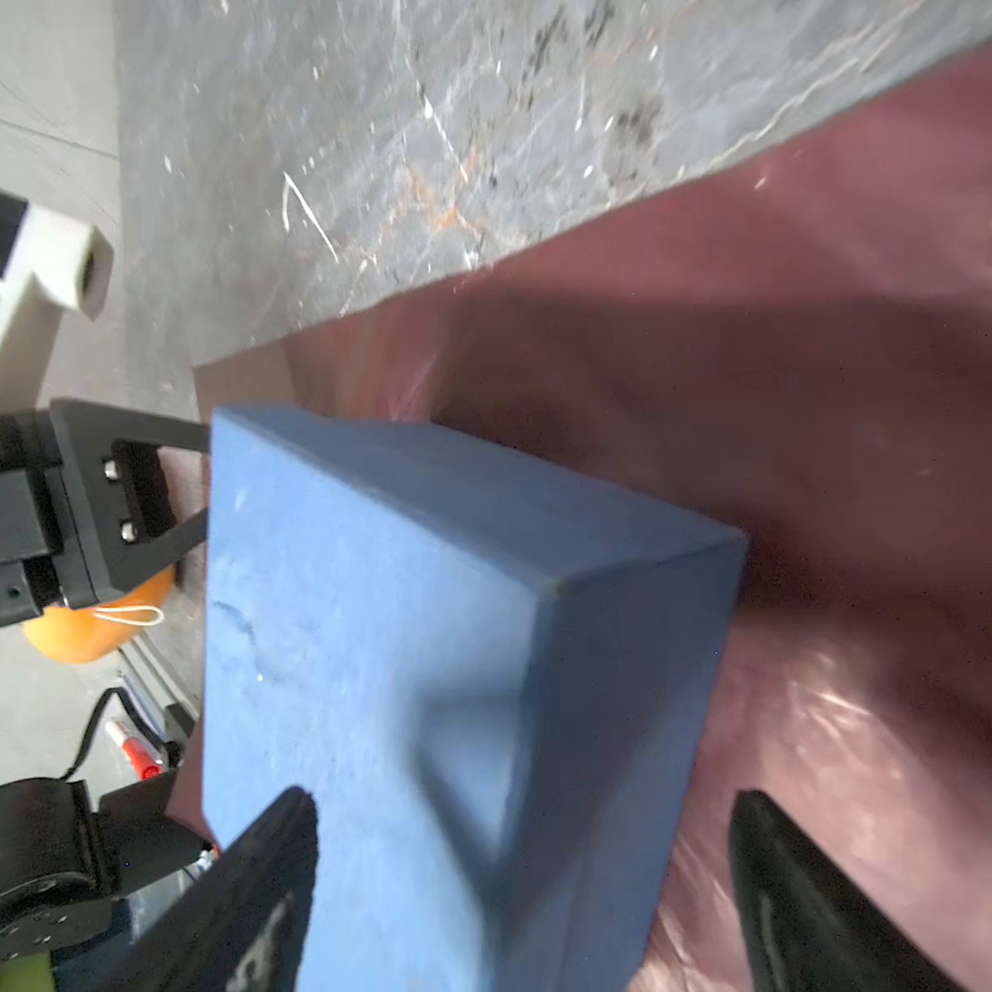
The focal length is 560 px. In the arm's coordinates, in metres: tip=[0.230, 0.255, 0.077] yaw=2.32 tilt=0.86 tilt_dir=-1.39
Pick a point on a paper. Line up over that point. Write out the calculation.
Paper: at (970, 431)
Spot straight below the gripper: (521, 814)
Offset right in the image ≈ 0.053 m
Offset up in the image ≈ 0.061 m
Image right, in the arm's axes = (cos(yaw), sin(yaw)) = (cos(2.32), sin(2.32)) = (-0.681, 0.732)
Image up, in the arm's axes = (-sin(yaw), cos(yaw)) = (-0.732, -0.681)
Move = offset right × image right + offset up × image up = 0.053 × (-0.681, 0.732) + 0.061 × (-0.732, -0.681) = (-0.081, -0.003) m
Target = tip + move = (0.230, 0.255) + (-0.081, -0.003) = (0.149, 0.252) m
Distance to move = √((-0.081)² + (-0.003)²) = 0.081 m
Lined up before moving (within 0.02 m)? 0.081 ≥ 0.02, so no
